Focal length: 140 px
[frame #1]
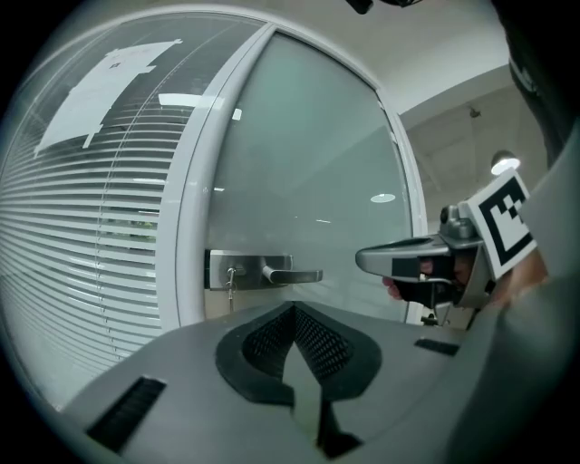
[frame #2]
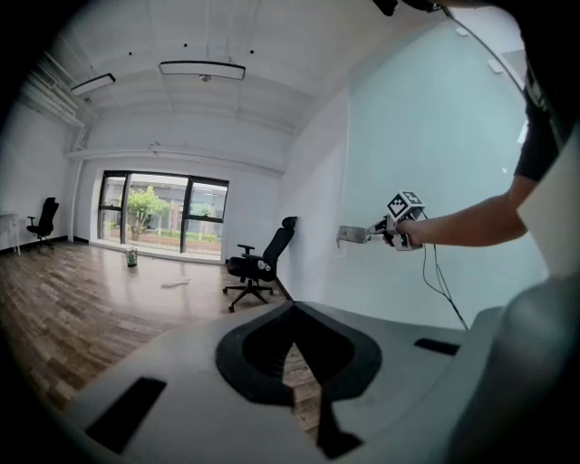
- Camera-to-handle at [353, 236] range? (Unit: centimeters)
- It's roughly 64.8 cm from the lens.
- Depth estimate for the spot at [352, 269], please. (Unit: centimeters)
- It's roughly 68.9 cm from the lens.
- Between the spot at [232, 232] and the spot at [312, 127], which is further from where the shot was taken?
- The spot at [232, 232] is the farther one.
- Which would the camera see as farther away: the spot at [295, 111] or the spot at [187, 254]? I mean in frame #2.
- The spot at [187, 254] lies farther out.
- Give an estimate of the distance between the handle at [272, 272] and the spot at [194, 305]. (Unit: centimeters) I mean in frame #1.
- Straight line: 13.9 cm.
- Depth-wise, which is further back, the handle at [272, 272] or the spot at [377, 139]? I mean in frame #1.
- The spot at [377, 139] sits farther back.
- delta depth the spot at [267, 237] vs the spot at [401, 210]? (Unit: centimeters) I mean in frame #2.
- Depth difference is 262.9 cm.
